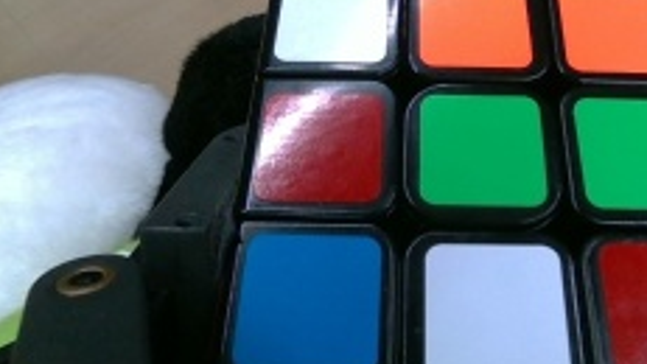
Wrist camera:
Prompt: I'm curious, is the cube @ column 480, row 183 wider than 3 centimeters? True or false?
Response: False

Prompt: In this wrist photo, which way must the cube @ column 480, row 183 be shifted sideways to sit at the horizontal centre?
Response: Left

